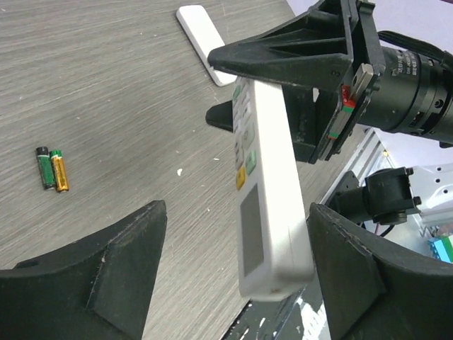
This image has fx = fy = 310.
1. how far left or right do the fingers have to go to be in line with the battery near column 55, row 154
0.183 meters left.
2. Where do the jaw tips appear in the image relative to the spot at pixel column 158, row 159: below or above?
Below.
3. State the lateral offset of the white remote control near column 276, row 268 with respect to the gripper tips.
0.016 meters right.
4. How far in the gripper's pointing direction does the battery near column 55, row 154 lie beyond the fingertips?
0.126 meters.
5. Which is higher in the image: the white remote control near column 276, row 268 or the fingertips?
The fingertips.
